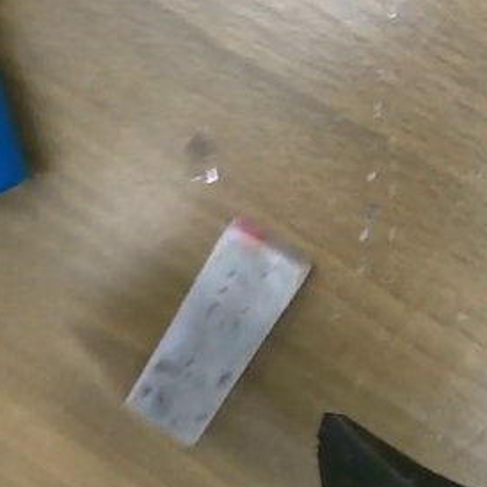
[INFO] estimated width of the speckled white wedge eraser (mm): 20
